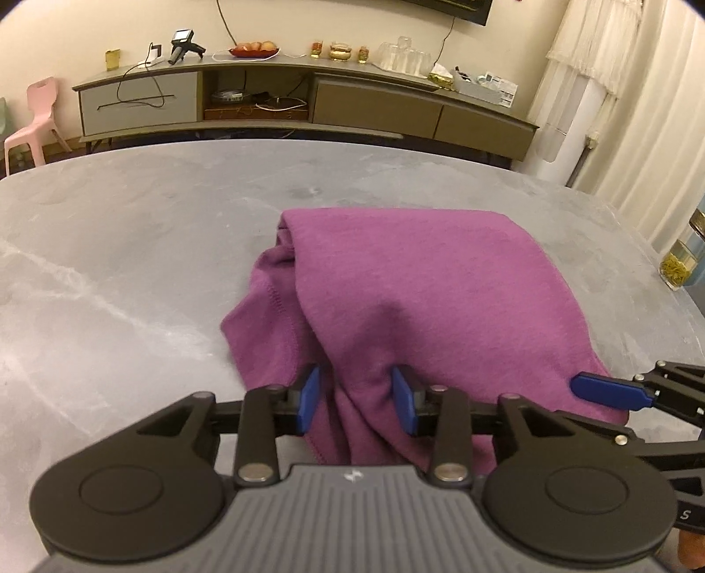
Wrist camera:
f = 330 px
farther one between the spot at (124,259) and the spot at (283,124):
spot at (283,124)
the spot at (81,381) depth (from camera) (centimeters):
15.5
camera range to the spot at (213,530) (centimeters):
4.6
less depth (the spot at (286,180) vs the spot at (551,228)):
spot at (286,180)
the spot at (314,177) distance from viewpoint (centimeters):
36.4
